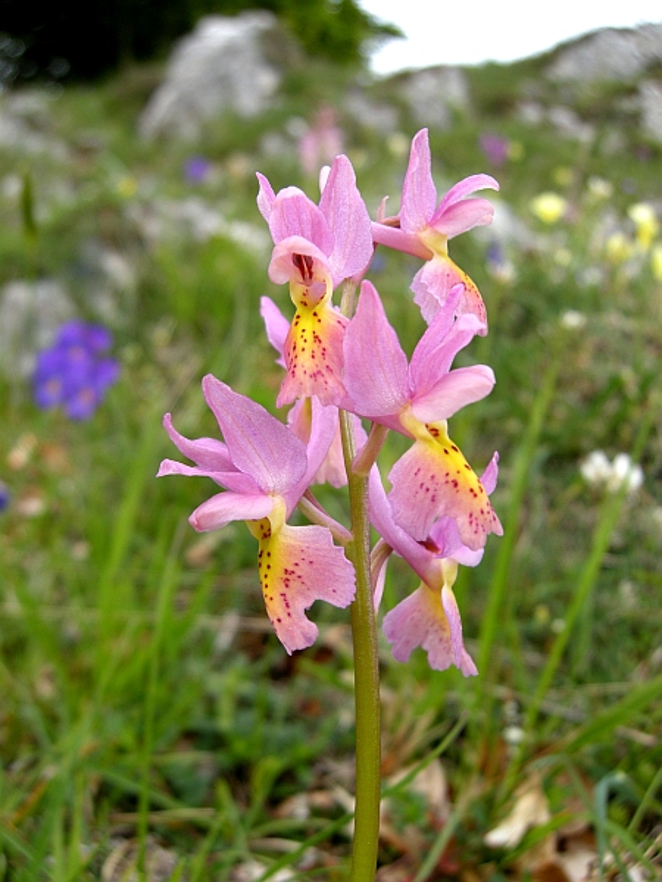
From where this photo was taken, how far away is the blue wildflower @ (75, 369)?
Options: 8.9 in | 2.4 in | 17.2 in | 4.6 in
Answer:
17.2 in
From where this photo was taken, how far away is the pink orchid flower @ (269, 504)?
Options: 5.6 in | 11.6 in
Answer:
5.6 in
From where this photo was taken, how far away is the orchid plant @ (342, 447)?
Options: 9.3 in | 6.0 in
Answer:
6.0 in
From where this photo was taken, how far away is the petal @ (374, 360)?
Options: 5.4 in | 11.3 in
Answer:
5.4 in
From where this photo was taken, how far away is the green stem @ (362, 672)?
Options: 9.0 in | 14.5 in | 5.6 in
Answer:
5.6 in
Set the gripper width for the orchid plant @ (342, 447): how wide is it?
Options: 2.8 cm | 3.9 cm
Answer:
3.9 cm
